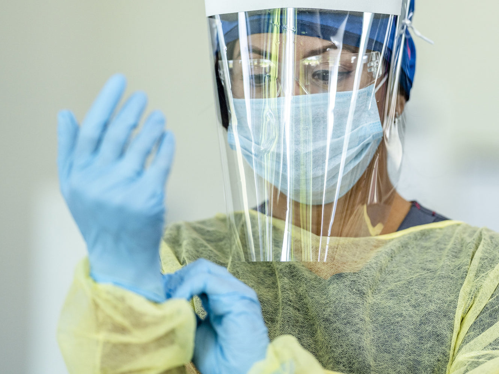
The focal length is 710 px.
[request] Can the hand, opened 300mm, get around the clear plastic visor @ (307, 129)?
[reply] yes
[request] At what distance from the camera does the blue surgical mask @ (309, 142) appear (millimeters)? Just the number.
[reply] 661
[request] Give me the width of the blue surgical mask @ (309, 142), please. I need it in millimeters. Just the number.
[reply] 143
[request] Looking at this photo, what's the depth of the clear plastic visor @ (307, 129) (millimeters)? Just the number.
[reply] 662
